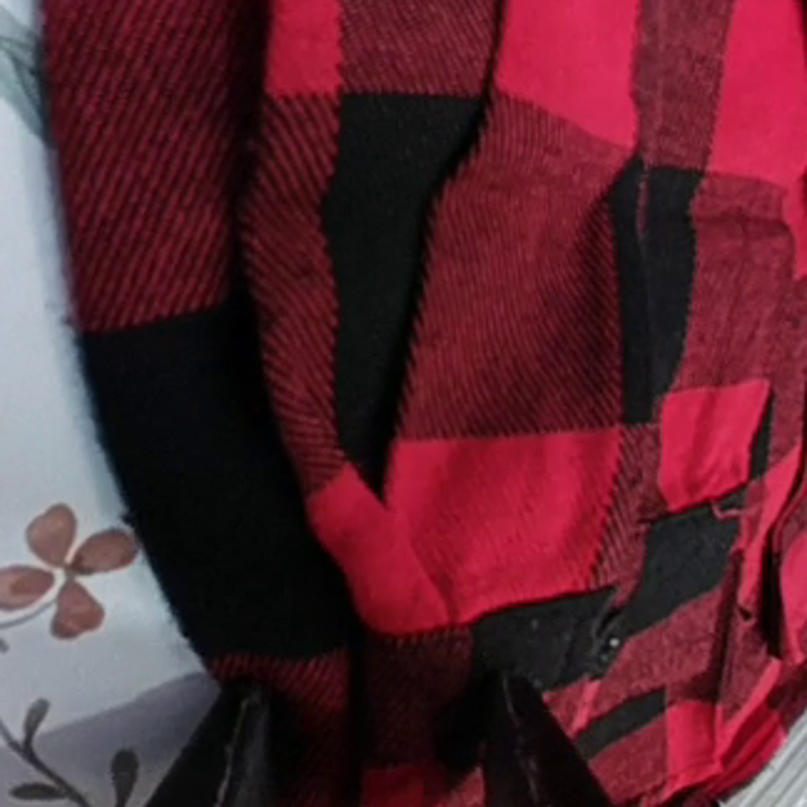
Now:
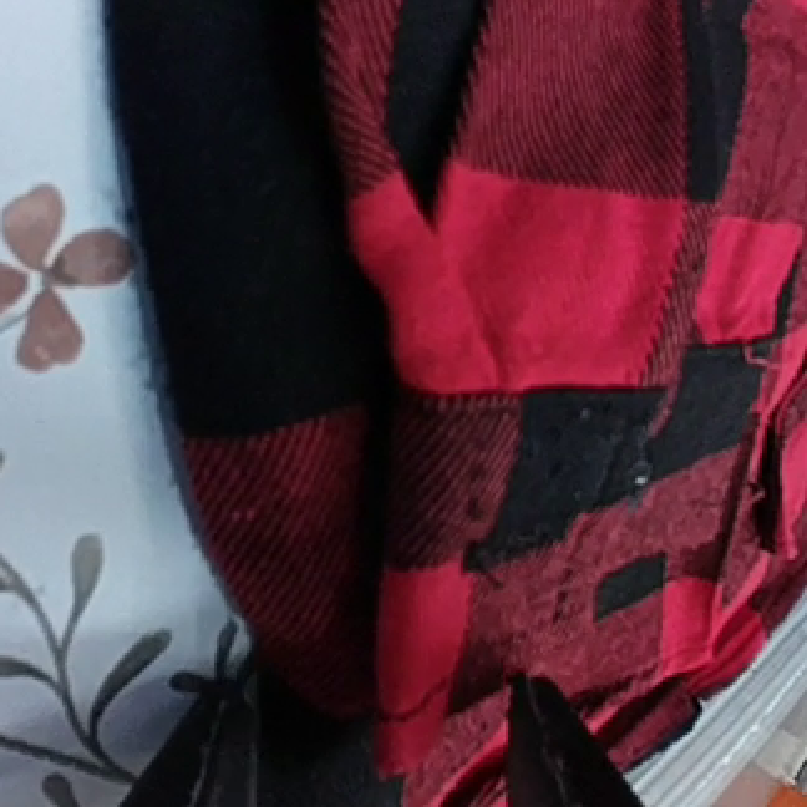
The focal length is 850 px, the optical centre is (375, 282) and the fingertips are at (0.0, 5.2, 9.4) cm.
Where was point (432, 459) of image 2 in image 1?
[395, 684]
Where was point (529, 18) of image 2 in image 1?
[461, 296]
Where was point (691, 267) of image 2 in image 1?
[630, 483]
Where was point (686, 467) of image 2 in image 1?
[665, 616]
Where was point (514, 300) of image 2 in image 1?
[460, 546]
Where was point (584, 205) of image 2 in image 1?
[523, 450]
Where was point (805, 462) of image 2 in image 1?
out of view
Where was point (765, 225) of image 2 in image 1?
[728, 388]
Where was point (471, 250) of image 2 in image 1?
[420, 511]
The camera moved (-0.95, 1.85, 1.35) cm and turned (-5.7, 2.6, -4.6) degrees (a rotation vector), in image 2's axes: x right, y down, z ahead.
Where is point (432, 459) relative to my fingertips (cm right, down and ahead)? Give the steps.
Match in image 1: (395, 684)
Lens distortion: too large to triangulate
Depth by eye ≈ 7.5 cm
Right of the camera = (x − centre x) × depth ÷ focal length = (432 − 375) × 7.5 ÷ 850 = 0.5 cm
Down from the camera = (y − centre y) × depth ÷ focal length = (459 − 282) × 7.5 ÷ 850 = 1.6 cm
From the fingertips = (right, down, depth) − fingertips = (0.5, 1.6, 7.5) − (0.0, 5.2, 9.4) = (0.5, -3.6, -1.9) cm
Would the fingertips close on that exact spot? no
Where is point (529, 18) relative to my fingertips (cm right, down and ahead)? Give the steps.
Match in image 1: (461, 296)
Lens distortion: small
With the camera's turn undone = (461, 296) rotated by (5.7, -2.6, 4.6) degrees = (424, 217)
Shift in y = 217 − 18 = 199 px
Pixels from centre = 217 − 282 = -65 px
Depth = (focal length × move down − pixels from centre × move ahead) ÷ shift = (850 × 1.85 − (-65) × 1.35) ÷ 199 = (1572.5 − (-87.75)) ÷ 199 = 1660.25 ÷ 199 = 8.3 cm
Right of the camera = (x − centre x) × depth ÷ focal length = (529 − 375) × 8.3 ÷ 850 = 1.5 cm
Down from the camera = (y − centre y) × depth ÷ focal length = (18 − 282) × 8.3 ÷ 850 = -2.6 cm
From the fingertips = (right, down, depth) − fingertips = (1.5, -2.6, 8.3) − (0.0, 5.2, 9.4) = (1.5, -7.8, -1.1) cm
Would the fingertips close on that exact spot? no
